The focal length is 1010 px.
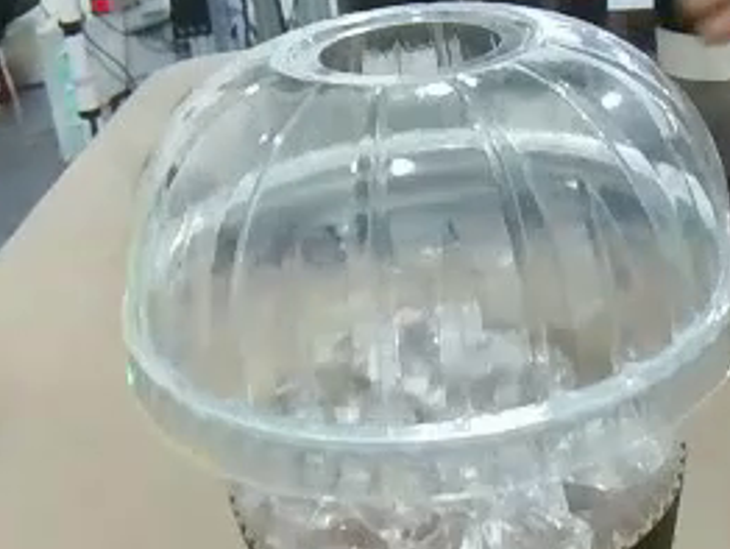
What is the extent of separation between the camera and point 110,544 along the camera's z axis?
318 millimetres

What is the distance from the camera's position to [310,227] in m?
0.118

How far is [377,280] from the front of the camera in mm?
114

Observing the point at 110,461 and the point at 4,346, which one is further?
the point at 4,346

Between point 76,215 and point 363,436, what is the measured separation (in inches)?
18.94

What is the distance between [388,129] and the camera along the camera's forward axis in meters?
0.119

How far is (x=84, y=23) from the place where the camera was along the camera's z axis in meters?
2.598

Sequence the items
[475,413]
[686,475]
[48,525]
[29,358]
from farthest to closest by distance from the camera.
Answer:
[29,358] → [48,525] → [686,475] → [475,413]

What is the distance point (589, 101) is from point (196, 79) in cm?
67.5

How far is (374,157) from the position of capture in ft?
0.387

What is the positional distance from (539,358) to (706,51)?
534 millimetres

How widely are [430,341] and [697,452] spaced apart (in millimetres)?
228

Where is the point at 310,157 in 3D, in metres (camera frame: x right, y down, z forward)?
(-0.007, -0.014, 0.120)

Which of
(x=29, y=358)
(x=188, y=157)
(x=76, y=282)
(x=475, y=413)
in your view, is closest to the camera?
(x=475, y=413)

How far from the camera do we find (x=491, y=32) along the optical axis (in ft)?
0.444

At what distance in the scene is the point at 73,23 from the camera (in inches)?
95.05

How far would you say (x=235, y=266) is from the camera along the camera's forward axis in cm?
12.1

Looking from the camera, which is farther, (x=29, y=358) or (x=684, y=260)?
(x=29, y=358)

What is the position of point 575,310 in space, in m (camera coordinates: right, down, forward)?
(0.023, 0.004, 0.111)

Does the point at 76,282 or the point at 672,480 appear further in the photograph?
the point at 76,282

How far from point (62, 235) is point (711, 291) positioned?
468mm

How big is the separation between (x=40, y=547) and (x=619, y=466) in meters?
0.249

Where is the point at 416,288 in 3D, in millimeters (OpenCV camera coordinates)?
(6, 2, 113)
